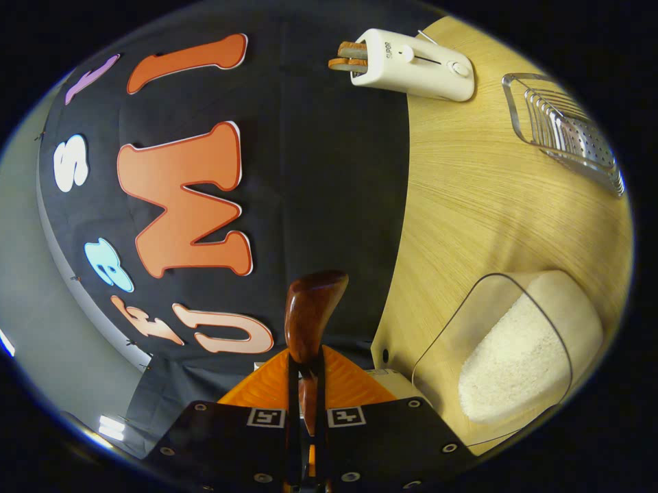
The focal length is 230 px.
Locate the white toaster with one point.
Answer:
(414, 62)

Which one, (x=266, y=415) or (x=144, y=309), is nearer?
(x=266, y=415)

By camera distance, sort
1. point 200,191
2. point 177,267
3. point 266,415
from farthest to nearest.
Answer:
1. point 177,267
2. point 200,191
3. point 266,415

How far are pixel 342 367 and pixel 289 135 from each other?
44.4cm

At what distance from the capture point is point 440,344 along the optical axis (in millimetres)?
361

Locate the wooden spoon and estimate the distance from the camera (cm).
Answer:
(312, 311), 9.8 cm

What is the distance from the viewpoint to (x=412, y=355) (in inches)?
18.46

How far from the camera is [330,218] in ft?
1.571

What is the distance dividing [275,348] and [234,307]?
0.789 ft

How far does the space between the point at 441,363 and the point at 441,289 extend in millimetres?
173

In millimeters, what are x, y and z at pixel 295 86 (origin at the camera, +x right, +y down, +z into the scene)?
(-55, -382, 340)

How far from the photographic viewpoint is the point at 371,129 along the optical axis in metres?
0.416

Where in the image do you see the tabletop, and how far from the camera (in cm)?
(480, 205), 28.5 cm

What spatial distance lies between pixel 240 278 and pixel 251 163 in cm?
30.3

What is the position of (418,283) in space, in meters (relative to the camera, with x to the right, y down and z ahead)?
(0.216, 0.099, 0.488)

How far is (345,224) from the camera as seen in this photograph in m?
0.494

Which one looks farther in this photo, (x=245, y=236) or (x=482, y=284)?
(x=245, y=236)

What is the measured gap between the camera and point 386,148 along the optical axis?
0.439 m

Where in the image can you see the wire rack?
[569, 133]

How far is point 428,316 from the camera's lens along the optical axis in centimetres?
43.4

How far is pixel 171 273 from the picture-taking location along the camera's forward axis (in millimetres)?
456

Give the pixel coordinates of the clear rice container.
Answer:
(515, 353)
